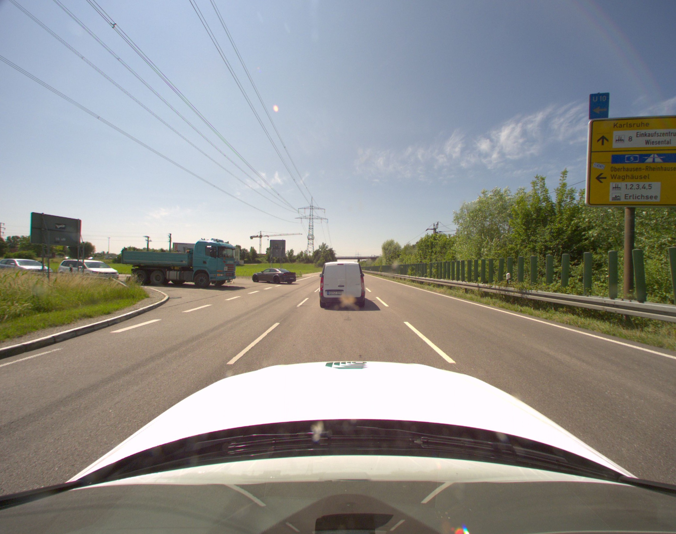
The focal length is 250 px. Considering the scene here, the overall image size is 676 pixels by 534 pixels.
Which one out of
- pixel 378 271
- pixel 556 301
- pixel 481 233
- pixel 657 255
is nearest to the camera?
pixel 556 301

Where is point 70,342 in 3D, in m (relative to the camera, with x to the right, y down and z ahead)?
(-5.86, 1.63, 5.44)

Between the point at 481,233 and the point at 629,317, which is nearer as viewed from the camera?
the point at 629,317

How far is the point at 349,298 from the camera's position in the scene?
9.16 meters

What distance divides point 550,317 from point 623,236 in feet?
19.0

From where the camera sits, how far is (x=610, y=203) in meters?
7.30

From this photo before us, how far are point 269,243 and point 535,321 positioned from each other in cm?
3464

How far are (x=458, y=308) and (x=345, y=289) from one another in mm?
4175

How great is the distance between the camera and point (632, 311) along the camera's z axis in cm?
572

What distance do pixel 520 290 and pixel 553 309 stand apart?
4.49ft

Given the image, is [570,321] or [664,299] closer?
[664,299]

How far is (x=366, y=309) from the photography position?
911 centimetres

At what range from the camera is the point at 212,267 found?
1780 centimetres

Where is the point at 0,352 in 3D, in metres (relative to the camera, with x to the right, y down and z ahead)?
(-6.03, 1.52, 4.46)

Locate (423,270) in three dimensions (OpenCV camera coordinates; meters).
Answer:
(6.99, 0.44, 21.83)

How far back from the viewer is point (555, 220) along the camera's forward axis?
38.9 feet

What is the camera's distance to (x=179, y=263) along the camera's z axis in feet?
59.1

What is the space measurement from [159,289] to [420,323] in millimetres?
16464

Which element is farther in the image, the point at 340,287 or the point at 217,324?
the point at 340,287

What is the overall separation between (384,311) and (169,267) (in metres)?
17.4

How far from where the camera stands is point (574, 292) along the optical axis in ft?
24.4

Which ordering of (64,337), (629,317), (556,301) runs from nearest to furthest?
(64,337)
(629,317)
(556,301)

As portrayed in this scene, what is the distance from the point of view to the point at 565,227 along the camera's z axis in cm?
1111
